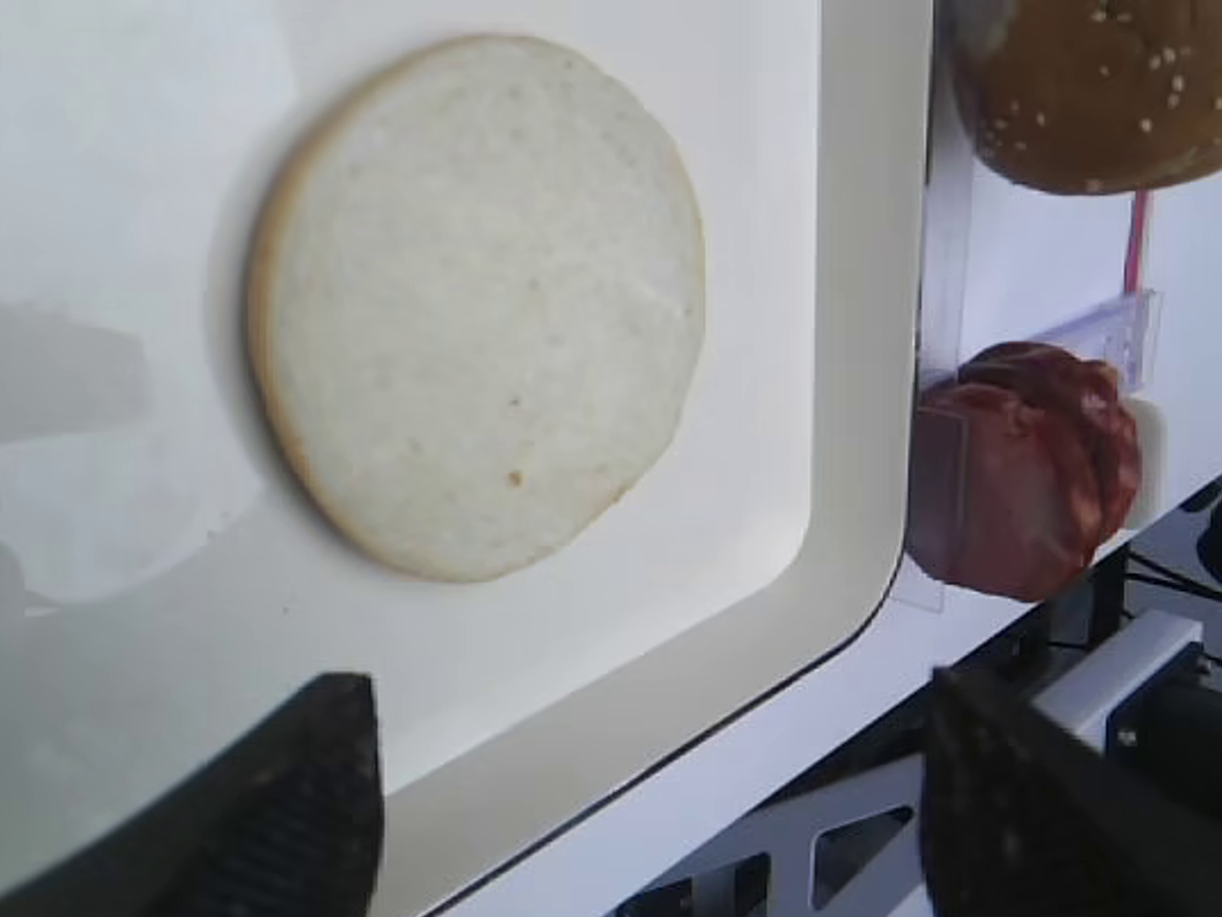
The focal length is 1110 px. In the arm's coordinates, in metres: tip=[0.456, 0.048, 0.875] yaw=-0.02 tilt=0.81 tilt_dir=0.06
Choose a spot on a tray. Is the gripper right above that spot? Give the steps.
Tray: pixel (130, 581)
Going straight down, the gripper lands at: (223, 540)
Gap right in the picture: about -0.015 m
Gap up in the picture: about -0.002 m
Picture right, in the arm's axes = (cos(yaw), sin(yaw)) = (cos(-0.02), sin(-0.02)) = (1.000, -0.020)
Picture up, in the arm's axes = (-sin(yaw), cos(yaw)) = (0.020, 1.000)
Move = gap right * picture right + gap up * picture up = -0.015 * (1.000, -0.020) + (-0.002) * (0.020, 1.000) = (-0.015, -0.002) m
New position = tip + move = (0.456, 0.048) + (-0.015, -0.002) = (0.441, 0.046) m
Distance to move = sqrt((-0.015)^2 + (-0.002)^2) = 0.015 m
Lined up (within 0.02 m)? 0.015 < 0.02, so yes
